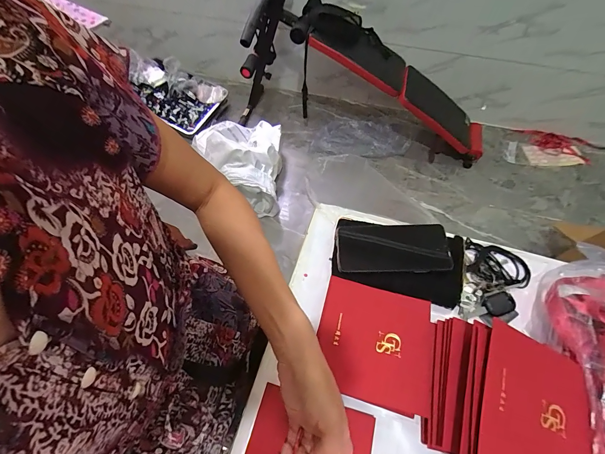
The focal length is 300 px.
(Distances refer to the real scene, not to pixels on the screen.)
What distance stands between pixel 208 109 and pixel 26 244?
179.0 cm

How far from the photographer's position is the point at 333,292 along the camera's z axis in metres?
0.428

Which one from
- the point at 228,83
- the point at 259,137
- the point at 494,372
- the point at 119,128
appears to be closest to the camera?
the point at 119,128

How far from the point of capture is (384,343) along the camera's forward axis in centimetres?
39.0

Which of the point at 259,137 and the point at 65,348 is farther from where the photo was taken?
the point at 259,137

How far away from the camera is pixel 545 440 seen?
0.303 meters

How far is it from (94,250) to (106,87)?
125 mm

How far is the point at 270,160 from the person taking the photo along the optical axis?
1.443m

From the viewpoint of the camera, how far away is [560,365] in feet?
1.119

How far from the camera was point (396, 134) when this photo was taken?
5.503 ft

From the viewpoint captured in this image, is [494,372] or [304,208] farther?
[304,208]

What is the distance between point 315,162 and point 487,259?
15.08 inches

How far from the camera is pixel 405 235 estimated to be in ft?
1.554

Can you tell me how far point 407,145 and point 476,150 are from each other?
0.333 m

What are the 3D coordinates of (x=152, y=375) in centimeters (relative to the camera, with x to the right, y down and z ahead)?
(-13.4, 13.3, 27.2)

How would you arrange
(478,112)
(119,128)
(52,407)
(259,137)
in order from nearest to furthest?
(52,407) < (119,128) < (259,137) < (478,112)

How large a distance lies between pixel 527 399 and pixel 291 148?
5.109 ft

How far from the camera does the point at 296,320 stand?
314mm

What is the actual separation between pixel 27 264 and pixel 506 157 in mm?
1911

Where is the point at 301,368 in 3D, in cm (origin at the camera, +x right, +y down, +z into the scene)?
(-0.1, 13.4, 28.7)

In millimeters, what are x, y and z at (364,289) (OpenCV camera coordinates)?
(88, 89, 429)

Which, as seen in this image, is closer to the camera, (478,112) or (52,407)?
(52,407)

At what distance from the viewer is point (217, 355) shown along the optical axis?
0.438m
